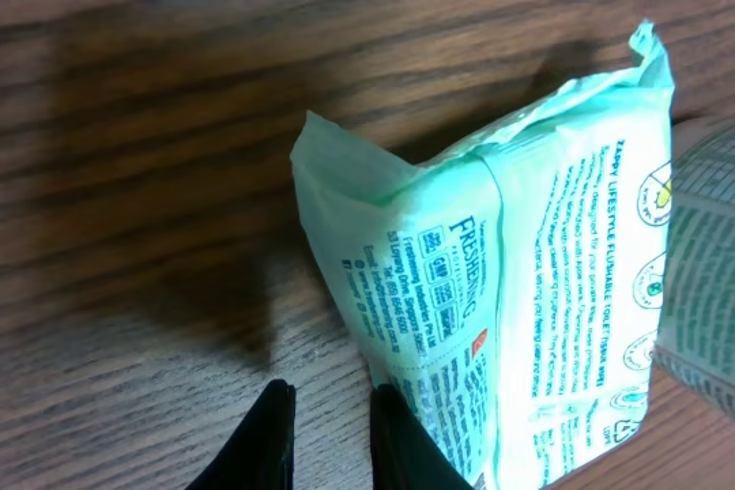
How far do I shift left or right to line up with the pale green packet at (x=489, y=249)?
Right by 29 mm
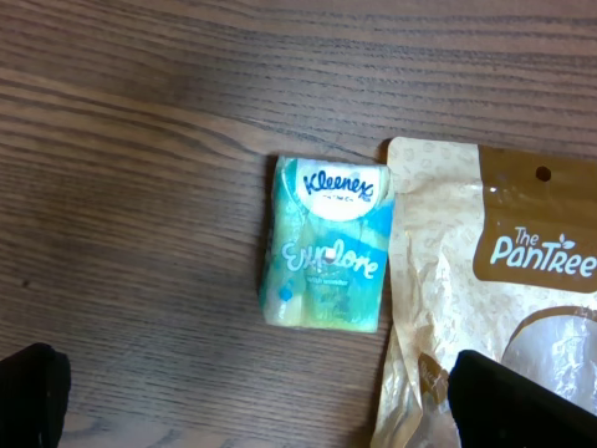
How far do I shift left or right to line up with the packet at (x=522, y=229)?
Right by 123 mm
